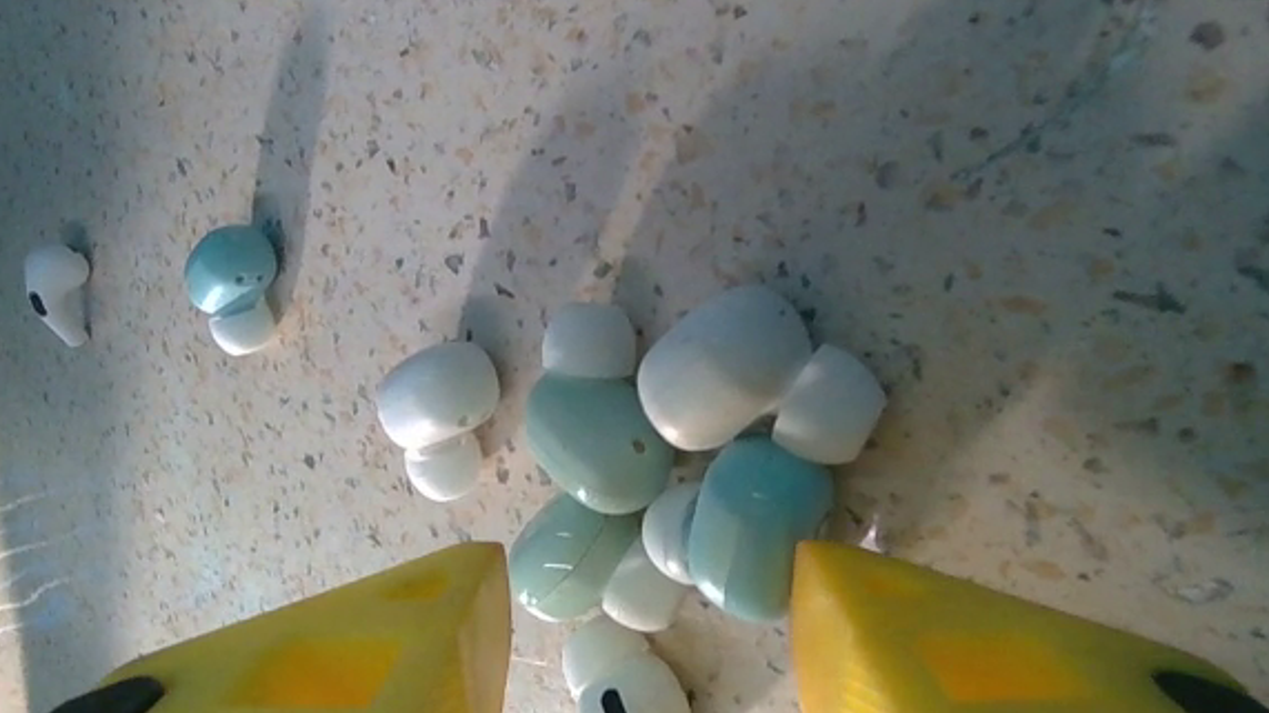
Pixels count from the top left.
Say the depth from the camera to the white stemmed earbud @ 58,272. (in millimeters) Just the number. 239
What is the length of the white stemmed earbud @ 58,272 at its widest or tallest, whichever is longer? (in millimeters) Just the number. 26
